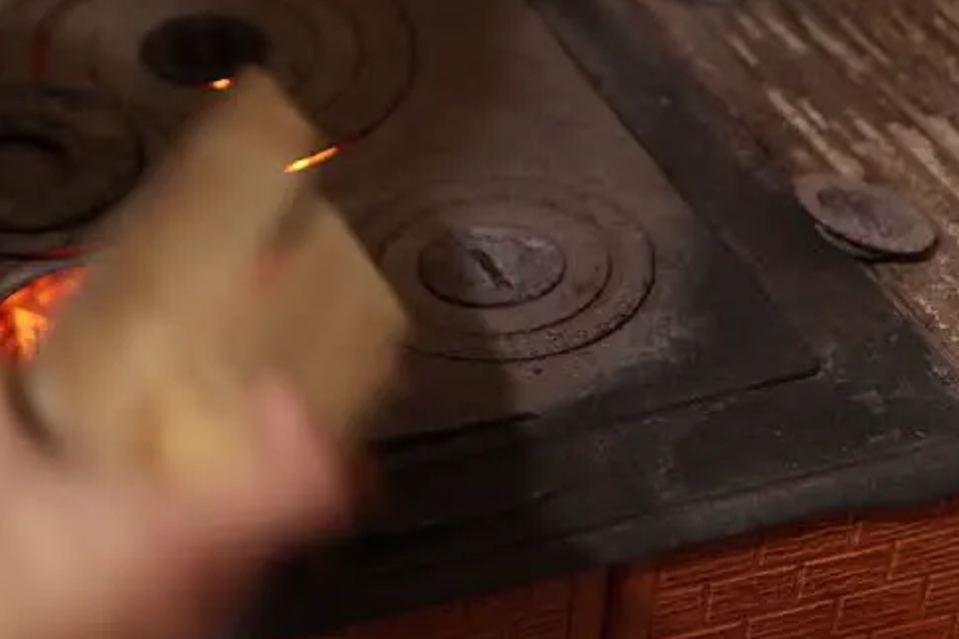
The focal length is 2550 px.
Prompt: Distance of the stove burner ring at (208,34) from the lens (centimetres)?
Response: 145

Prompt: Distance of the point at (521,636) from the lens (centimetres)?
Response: 115

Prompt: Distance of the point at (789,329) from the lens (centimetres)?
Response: 121

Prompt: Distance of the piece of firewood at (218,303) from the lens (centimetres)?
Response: 103

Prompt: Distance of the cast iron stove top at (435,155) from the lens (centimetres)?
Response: 134

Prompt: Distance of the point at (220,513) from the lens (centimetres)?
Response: 93

